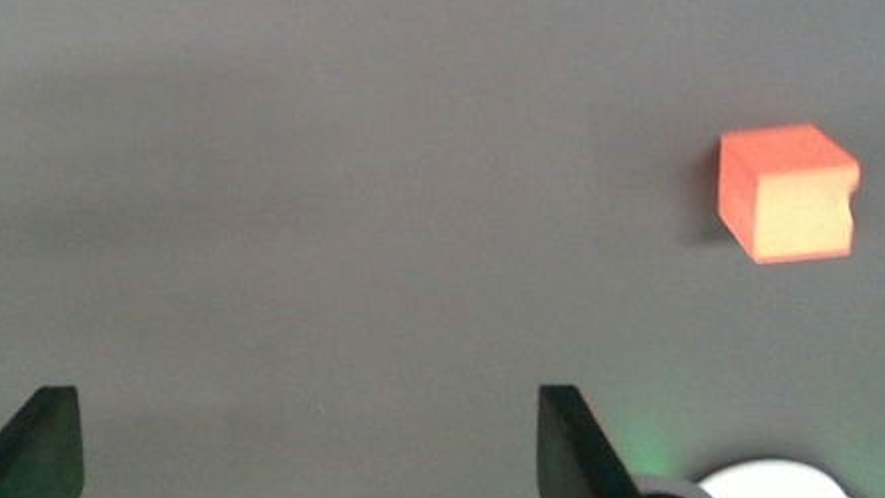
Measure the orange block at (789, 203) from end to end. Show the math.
Real span ≈ 9.1 cm
Edges: (789, 126), (789, 261)
Apparent span = 261 - 126 = 135 px
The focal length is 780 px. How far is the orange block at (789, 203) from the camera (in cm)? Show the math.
Depth = focal length × real span / apparent span = 780 × 9.1 / 135 = 52.6 cm
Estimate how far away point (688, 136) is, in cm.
53.3
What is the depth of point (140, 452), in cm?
67.1
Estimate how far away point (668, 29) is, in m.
0.503
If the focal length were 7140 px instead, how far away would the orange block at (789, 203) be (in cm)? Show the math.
Depth = focal length × real span / apparent span = 7140 × 9.1 / 135 = 481.3 cm
